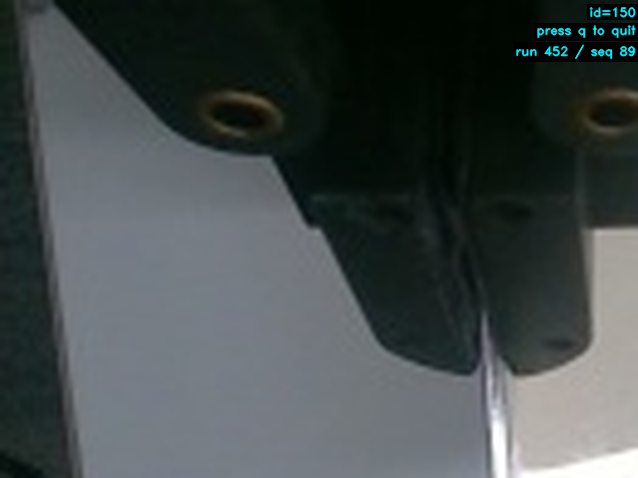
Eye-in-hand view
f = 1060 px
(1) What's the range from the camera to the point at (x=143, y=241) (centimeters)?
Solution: 18.1 centimeters
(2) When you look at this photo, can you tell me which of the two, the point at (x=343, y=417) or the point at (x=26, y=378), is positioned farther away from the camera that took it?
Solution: the point at (x=26, y=378)
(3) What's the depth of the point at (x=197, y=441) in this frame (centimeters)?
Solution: 20.9 centimeters
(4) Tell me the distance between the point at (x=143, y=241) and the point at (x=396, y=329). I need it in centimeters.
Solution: 9.1 centimeters
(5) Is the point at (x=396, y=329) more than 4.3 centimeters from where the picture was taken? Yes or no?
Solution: yes
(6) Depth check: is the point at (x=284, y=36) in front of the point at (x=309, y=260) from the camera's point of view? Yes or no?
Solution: yes
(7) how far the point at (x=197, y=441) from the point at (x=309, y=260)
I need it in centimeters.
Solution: 4.5 centimeters
